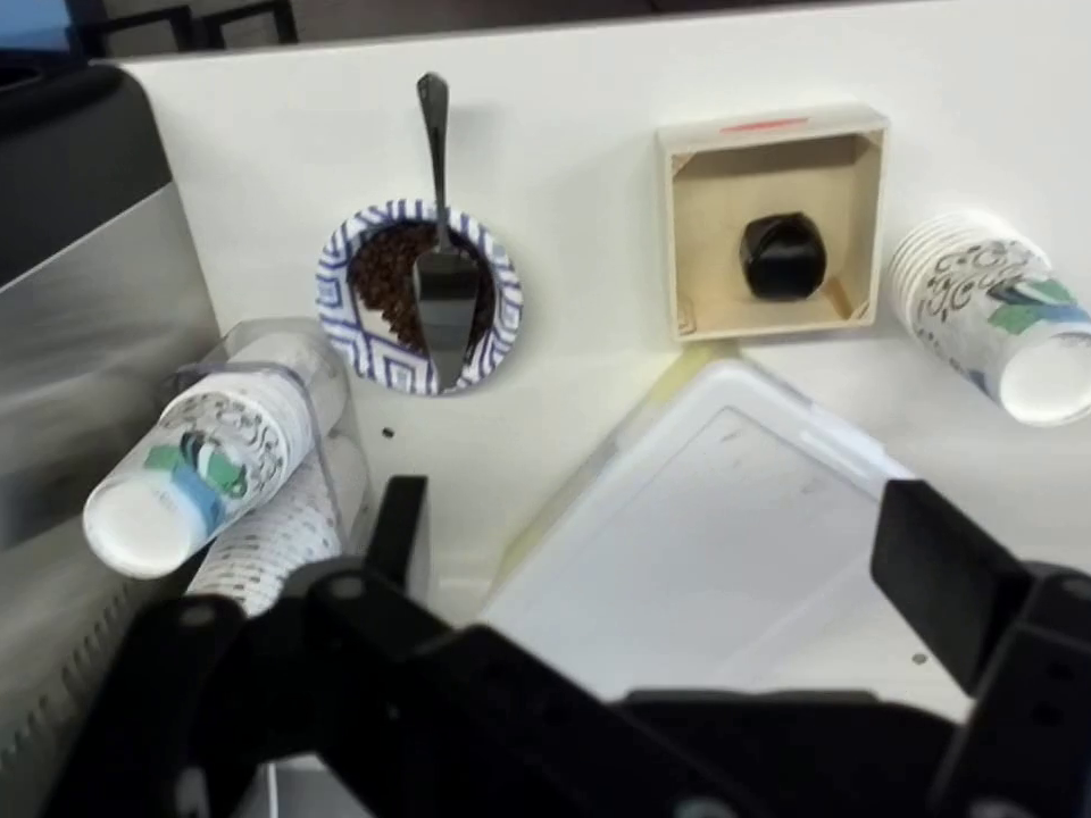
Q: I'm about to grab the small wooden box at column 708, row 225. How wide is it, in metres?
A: 0.143 metres or so.
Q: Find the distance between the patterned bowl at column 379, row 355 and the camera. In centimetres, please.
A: That's 69.0 centimetres.
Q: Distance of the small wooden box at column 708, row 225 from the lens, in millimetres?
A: I'd estimate 610 millimetres.
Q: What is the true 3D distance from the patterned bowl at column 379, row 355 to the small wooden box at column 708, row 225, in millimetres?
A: My estimate is 279 millimetres.
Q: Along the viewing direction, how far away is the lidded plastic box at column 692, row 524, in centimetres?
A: Depth: 60.2 centimetres.
